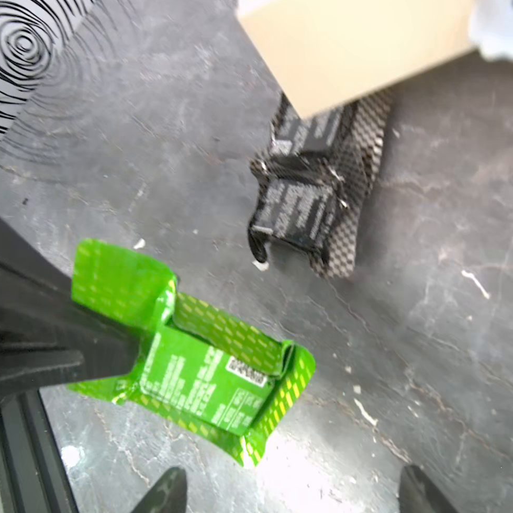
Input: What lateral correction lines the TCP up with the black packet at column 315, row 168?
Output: Right: 1.1 centimetres
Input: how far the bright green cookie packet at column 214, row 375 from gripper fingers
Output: 4.0 centimetres
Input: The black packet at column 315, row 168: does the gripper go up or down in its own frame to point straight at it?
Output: Up
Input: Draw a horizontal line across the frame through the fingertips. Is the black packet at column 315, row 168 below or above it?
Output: Above
